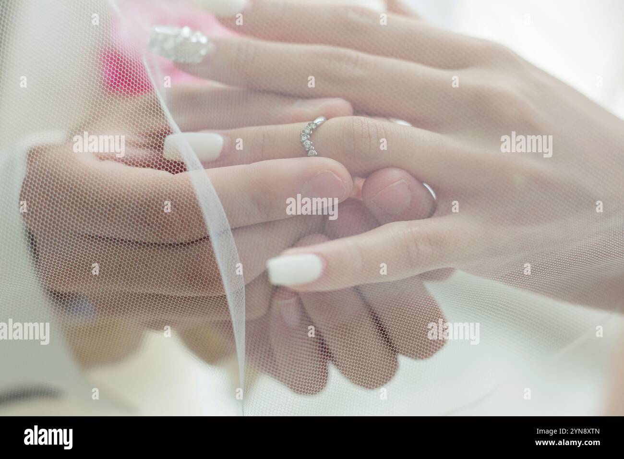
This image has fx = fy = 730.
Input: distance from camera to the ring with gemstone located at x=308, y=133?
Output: around 0.278 m
